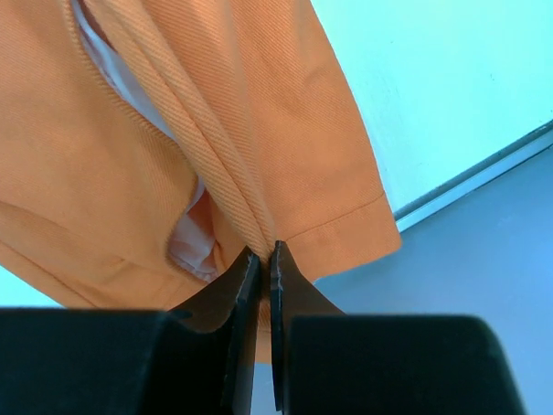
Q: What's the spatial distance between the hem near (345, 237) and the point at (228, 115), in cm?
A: 10.4 cm.
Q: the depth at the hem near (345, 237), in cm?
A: 20.7 cm.
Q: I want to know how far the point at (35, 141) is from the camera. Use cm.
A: 17.0 cm.
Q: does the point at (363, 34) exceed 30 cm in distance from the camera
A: No.
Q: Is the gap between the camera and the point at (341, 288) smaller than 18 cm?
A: No.
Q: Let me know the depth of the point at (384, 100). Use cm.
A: 22.3 cm.
